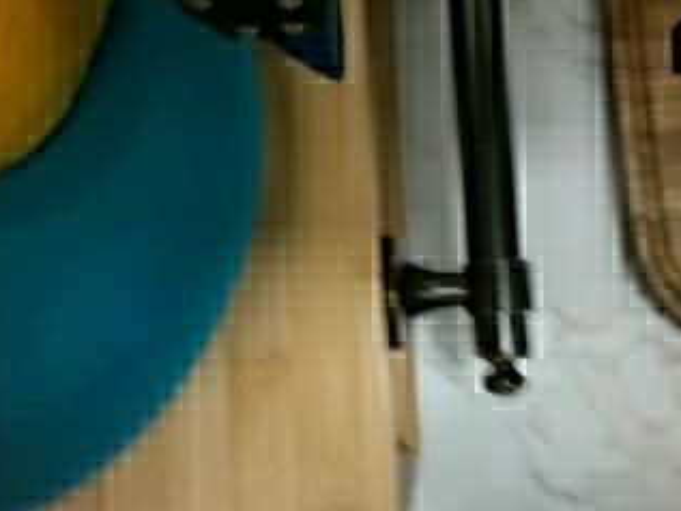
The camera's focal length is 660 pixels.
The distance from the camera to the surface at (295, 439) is 8.5 in.
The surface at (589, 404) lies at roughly 12.6 in from the camera.
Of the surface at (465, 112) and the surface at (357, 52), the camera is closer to the surface at (357, 52).
